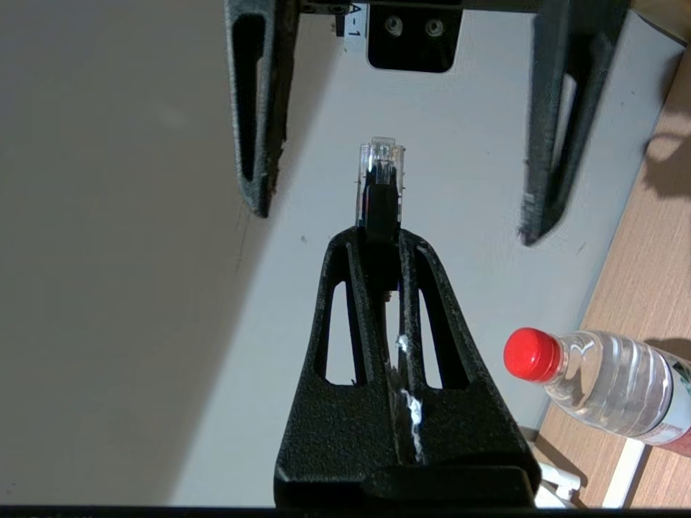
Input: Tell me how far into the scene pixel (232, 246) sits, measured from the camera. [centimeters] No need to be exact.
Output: 46 cm
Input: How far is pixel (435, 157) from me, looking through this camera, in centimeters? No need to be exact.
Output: 49 cm
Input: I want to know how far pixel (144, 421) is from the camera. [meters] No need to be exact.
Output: 0.45 m
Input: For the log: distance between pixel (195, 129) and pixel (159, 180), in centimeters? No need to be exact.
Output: 6 cm
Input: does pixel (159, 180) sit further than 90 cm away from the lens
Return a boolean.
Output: false
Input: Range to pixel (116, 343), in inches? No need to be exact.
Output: 17 in
